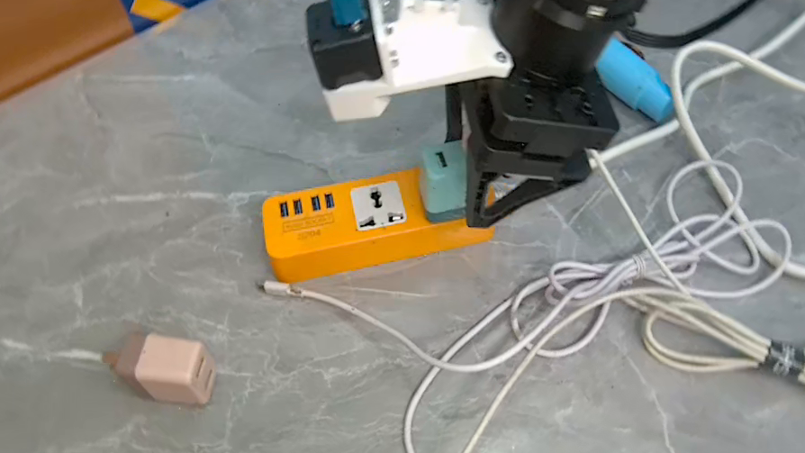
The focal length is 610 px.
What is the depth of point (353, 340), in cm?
39.5
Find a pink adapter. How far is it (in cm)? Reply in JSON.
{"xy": [164, 368], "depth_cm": 34.4}
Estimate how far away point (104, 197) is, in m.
0.46
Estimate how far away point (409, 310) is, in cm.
40.6
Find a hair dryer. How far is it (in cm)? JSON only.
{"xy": [633, 79], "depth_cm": 47.8}
